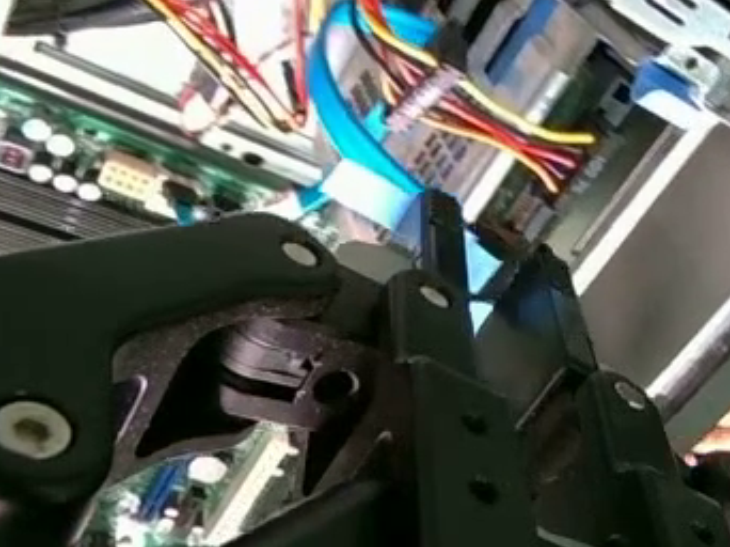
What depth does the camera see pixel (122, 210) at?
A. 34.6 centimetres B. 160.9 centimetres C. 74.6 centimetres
A
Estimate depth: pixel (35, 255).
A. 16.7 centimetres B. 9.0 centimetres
B
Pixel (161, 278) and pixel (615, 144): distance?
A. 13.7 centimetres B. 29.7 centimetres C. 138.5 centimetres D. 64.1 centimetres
A
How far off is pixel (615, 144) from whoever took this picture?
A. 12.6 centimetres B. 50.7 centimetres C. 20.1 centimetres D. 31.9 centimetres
C
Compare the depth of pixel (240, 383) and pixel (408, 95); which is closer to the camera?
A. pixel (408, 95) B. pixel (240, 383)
B
